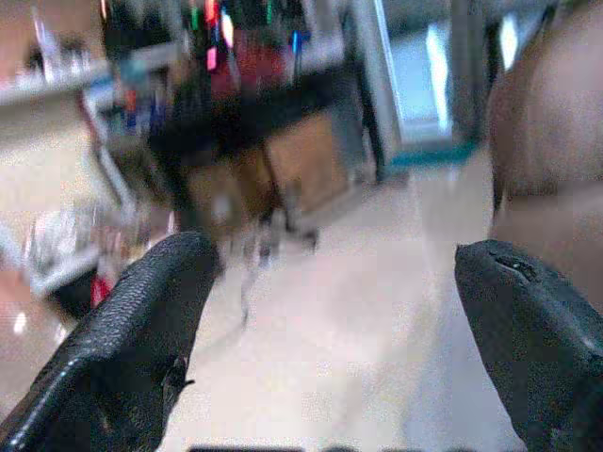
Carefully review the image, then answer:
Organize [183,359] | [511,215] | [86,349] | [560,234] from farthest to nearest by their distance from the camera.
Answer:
1. [511,215]
2. [560,234]
3. [183,359]
4. [86,349]

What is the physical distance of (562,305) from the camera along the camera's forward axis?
2.59 inches

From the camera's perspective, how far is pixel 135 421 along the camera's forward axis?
6.4 cm

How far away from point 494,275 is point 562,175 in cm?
75.8

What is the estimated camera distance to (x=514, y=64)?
73.8 centimetres

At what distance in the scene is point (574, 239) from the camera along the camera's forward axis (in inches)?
22.65

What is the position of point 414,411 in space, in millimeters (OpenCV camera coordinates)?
(197, 343, 703)

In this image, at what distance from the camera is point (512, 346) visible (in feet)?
0.25

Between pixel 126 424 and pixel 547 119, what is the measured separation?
803mm

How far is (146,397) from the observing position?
6.6 cm

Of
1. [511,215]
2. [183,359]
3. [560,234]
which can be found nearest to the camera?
[183,359]

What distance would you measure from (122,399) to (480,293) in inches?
2.99

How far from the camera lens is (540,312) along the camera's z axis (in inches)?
2.65

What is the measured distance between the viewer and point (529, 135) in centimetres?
68.7

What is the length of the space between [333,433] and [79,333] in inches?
35.51

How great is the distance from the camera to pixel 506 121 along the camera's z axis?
27.86 inches

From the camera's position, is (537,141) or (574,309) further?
(537,141)

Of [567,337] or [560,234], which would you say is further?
[560,234]

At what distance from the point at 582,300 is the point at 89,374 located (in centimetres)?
8.1

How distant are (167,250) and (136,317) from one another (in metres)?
0.02

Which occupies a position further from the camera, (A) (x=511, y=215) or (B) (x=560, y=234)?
(A) (x=511, y=215)

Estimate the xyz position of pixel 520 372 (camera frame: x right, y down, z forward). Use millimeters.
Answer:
(42, 29, 74)

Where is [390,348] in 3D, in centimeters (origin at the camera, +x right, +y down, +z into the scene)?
(21.9, 32.2, 100.1)
